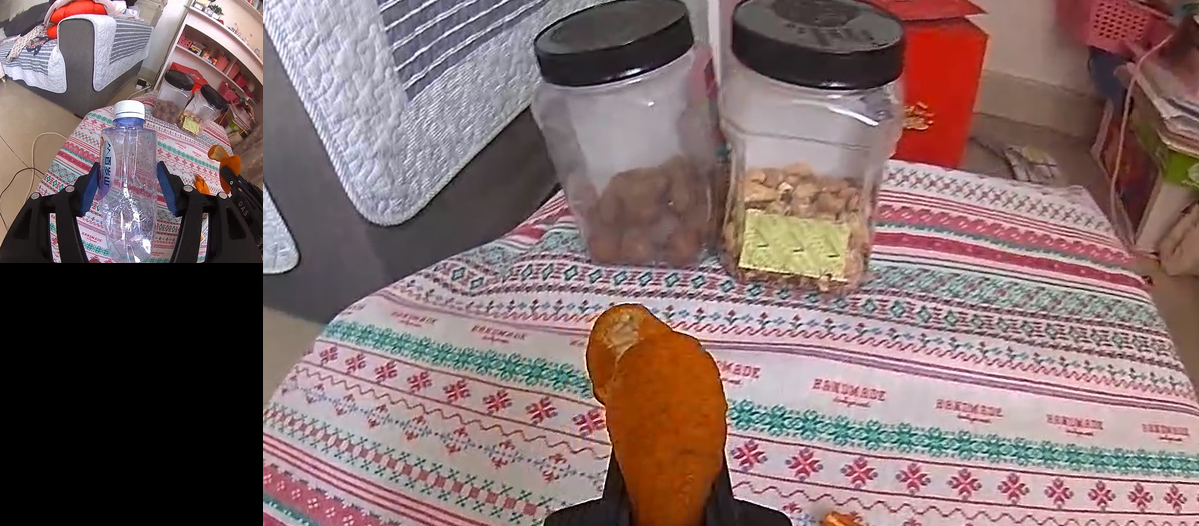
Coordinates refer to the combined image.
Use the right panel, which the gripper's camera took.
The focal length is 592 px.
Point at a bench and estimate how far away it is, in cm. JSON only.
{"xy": [1007, 363], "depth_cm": 31.0}
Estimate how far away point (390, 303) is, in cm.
39.7
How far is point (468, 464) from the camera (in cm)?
29.6
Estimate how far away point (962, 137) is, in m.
0.779
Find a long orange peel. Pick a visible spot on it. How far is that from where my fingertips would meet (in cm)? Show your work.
Where the fingertips would meet: pixel (677, 480), depth ≈ 12.9 cm
Long orange peel: pixel (667, 430), depth ≈ 10.0 cm
Forward = object depth − fingertip depth = 10.0 − 12.9 = -2.9 cm
Right of the fingertips ≈ -0.2 cm
Down from the fingertips ≈ -1.7 cm
Straight-line distance = √(forward² + right² + down²) = √((-2.9)² + (-0.2)² + (-1.7)²) = 3.4 cm
